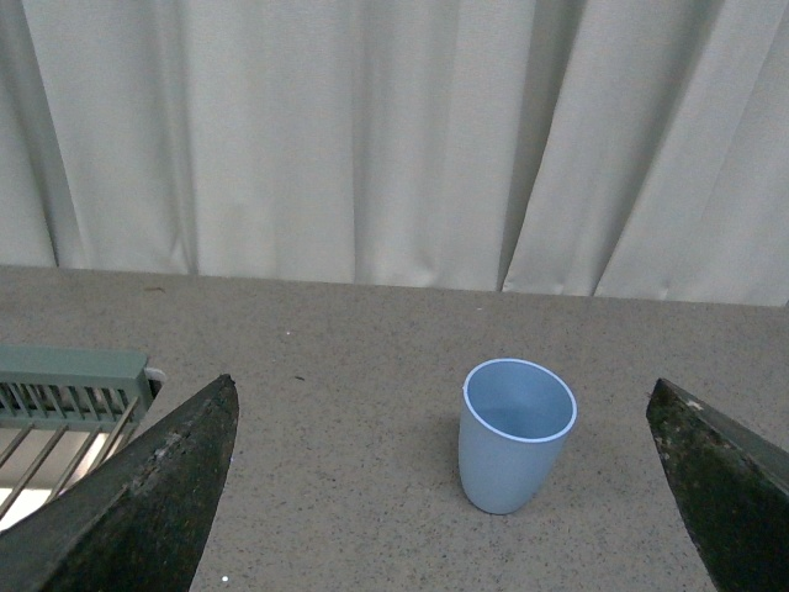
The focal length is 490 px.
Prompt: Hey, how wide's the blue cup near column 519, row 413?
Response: 2.8 in

